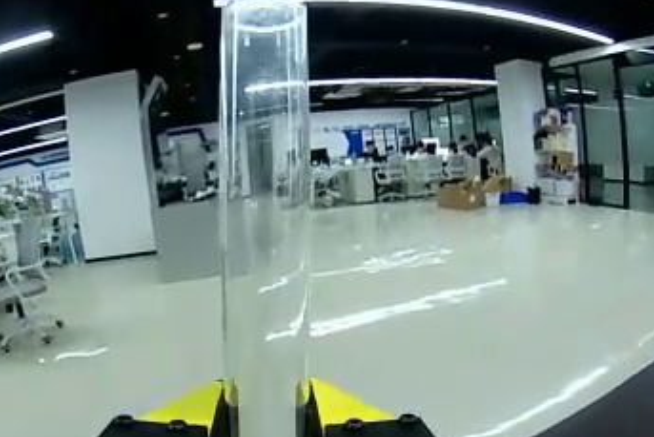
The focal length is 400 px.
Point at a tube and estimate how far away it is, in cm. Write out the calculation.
Pixel: (262, 109)
Opposite edges: (224, 314), (307, 314)
Apparent span = 307 - 224 = 83 px
Physical span ≈ 2.0 cm
Depth = focal length * physical span / apparent span = 400 * 2.0 / 83 = 9.6 cm
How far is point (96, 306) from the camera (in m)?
3.266
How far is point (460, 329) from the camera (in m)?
2.292
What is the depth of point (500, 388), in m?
1.627
